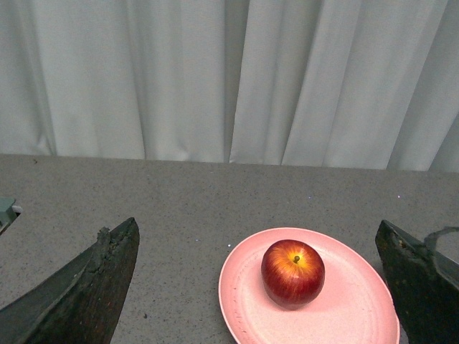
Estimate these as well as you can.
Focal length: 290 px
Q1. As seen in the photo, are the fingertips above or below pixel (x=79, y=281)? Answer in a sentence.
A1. In the photo, the fingertips are above pixel (x=79, y=281).

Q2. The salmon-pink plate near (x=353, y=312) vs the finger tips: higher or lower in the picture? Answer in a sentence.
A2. In the picture, the salmon-pink plate near (x=353, y=312) appears lower than the finger tips.

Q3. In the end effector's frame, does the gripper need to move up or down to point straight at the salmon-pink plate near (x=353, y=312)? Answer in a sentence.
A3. To aim directly at the salmon-pink plate near (x=353, y=312), the end effector must shift, in its own frame, down.

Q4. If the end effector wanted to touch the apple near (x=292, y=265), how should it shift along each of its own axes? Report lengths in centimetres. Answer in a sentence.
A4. Measured from the fingertips in the gripper's own frame, the apple near (x=292, y=265) lies 6.7 cm right, 20.0 cm down and 16.6 cm forward.

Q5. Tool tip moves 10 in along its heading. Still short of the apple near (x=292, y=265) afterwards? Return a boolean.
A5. False

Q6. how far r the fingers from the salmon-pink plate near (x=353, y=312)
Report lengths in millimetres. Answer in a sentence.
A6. The salmon-pink plate near (x=353, y=312) is located 348 mm from the end effector's fingertips.

